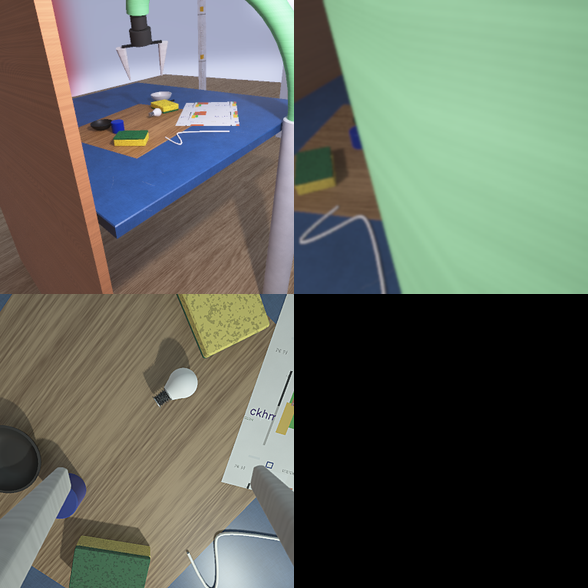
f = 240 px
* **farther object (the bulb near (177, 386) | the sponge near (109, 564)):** the sponge
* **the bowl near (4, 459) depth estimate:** 30.0 centimetres
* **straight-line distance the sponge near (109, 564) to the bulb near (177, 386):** 23.4 centimetres
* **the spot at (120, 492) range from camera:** 31.1 centimetres
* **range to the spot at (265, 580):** 33.6 centimetres
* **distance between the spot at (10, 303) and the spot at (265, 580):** 48.3 centimetres
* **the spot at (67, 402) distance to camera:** 28.9 centimetres
